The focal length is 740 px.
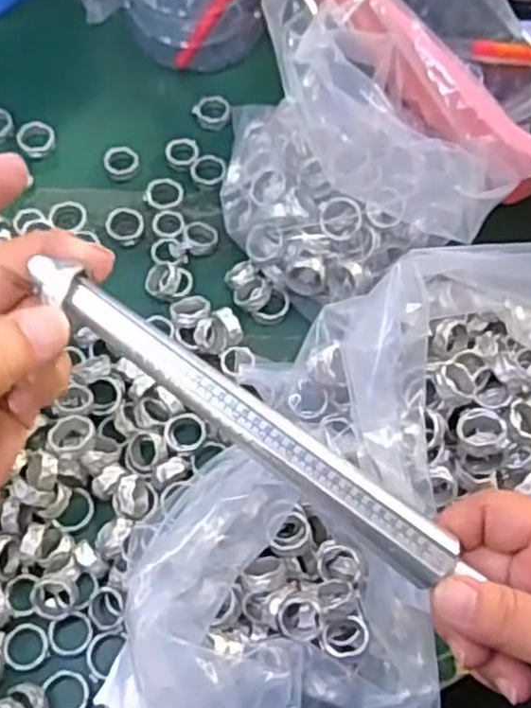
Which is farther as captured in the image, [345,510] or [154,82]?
[154,82]

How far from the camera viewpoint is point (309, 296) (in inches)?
17.25

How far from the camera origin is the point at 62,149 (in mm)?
494

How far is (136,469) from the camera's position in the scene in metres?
0.385

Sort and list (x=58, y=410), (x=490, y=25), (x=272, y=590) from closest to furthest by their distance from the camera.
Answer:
(x=272, y=590) → (x=58, y=410) → (x=490, y=25)

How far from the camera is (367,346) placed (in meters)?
0.316

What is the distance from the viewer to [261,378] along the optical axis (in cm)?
40.9

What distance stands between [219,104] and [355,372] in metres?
0.270

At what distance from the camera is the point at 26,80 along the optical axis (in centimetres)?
52.1

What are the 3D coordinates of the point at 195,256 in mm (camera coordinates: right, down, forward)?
(-43, -57, 460)

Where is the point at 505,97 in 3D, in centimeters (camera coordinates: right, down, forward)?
(15.5, -16.3, 49.9)

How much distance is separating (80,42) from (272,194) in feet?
0.705

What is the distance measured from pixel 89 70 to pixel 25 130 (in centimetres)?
7.1

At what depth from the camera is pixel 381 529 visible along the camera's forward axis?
0.858ft

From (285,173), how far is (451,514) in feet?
0.762

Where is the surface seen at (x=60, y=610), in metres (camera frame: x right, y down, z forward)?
(-0.100, 0.125, 0.347)

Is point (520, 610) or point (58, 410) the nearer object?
point (520, 610)

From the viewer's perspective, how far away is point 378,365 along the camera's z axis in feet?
1.031

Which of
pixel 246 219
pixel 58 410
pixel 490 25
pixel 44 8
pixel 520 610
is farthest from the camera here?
pixel 44 8

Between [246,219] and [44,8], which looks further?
[44,8]

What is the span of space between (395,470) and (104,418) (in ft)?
0.545

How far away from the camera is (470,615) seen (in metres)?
0.253

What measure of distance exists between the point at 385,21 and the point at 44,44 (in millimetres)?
252
